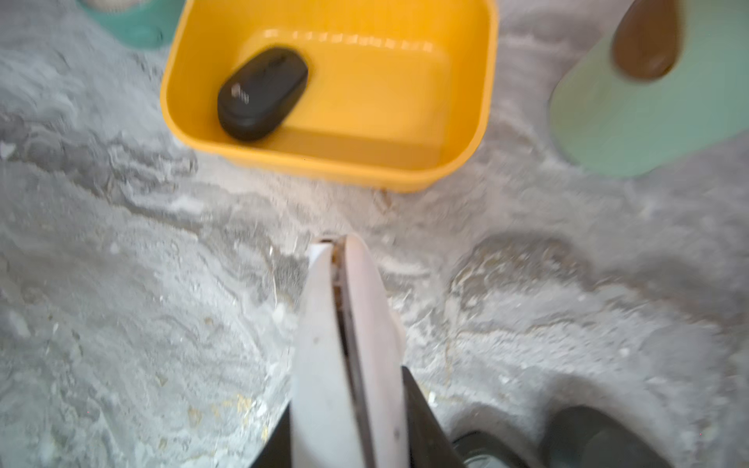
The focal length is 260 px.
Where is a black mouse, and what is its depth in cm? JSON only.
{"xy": [261, 93], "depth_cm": 22.9}
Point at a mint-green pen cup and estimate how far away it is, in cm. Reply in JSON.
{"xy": [144, 26], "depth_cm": 28.1}
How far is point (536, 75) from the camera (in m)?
0.24
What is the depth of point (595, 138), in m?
0.22
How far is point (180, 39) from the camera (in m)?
0.20
